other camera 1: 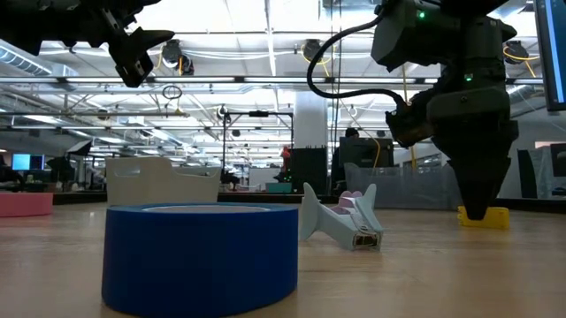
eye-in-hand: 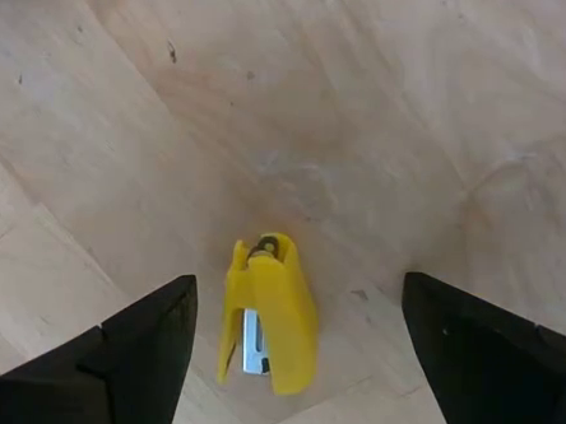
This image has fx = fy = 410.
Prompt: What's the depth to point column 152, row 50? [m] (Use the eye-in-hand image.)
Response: About 0.093 metres.

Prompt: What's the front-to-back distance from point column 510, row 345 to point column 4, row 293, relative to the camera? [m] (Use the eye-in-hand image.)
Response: About 0.051 metres.

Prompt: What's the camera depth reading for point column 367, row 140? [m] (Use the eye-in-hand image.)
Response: About 0.095 metres.

